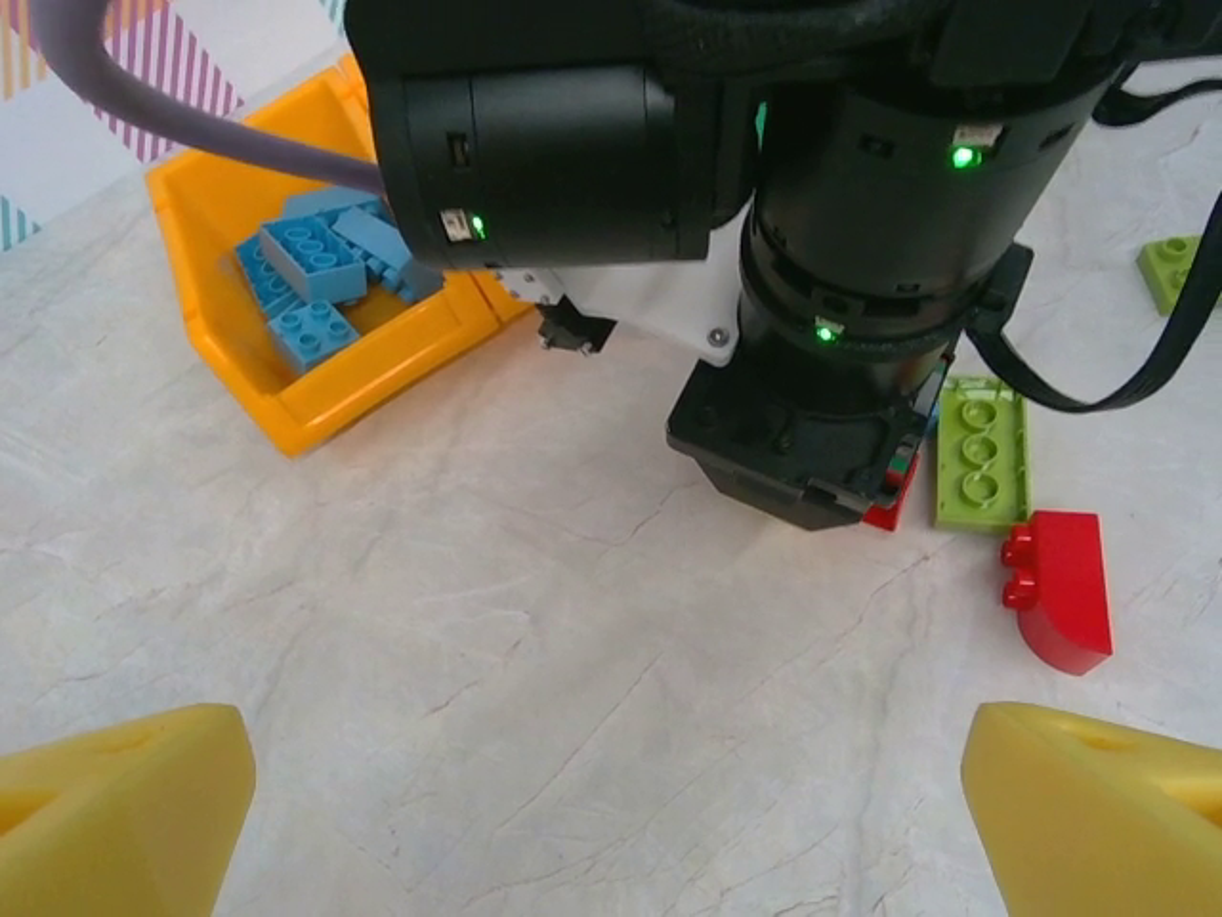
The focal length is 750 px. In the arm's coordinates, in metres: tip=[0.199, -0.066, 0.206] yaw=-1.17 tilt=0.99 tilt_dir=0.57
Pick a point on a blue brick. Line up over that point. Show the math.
Blue brick: pixel (273, 295)
Going straight down, the gripper lands at: (741, 832)
Gap right in the picture ≈ -0.224 m
Gap up in the picture ≈ 0.264 m
Picture right, in the arm's axes = (cos(yaw), sin(yaw)) = (cos(-1.17), sin(-1.17)) = (0.390, -0.921)
Picture up, in the arm's axes = (-sin(yaw), cos(yaw)) = (0.921, 0.390)
Move = gap right × picture right + gap up × picture up = -0.224 × (0.390, -0.921) + 0.264 × (0.921, 0.390) = (0.156, 0.309) m
New position = tip + move = (0.199, -0.066) + (0.156, 0.309) = (0.355, 0.243) m
Length of the move = √(0.156² + 0.309²) = 0.346 m
Lined up already (within 0.02 m)? 0.346 ≥ 0.02, so no
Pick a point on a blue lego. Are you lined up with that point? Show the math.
Blue lego: pixel (312, 333)
Going straight down, the gripper lands at: (741, 832)
Gap right in the picture ≈ -0.183 m
Gap up in the picture ≈ 0.220 m
Picture right, in the arm's axes = (cos(yaw), sin(yaw)) = (cos(-1.17), sin(-1.17)) = (0.390, -0.921)
Picture up, in the arm's axes = (-sin(yaw), cos(yaw)) = (0.921, 0.390)
Move = gap right × picture right + gap up × picture up = -0.183 × (0.390, -0.921) + 0.220 × (0.921, 0.390) = (0.131, 0.254) m
New position = tip + move = (0.199, -0.066) + (0.131, 0.254) = (0.330, 0.188) m
Length of the move = √(0.131² + 0.254²) = 0.286 m
Lined up (within 0.02 m)? 0.286 ≥ 0.02, so no
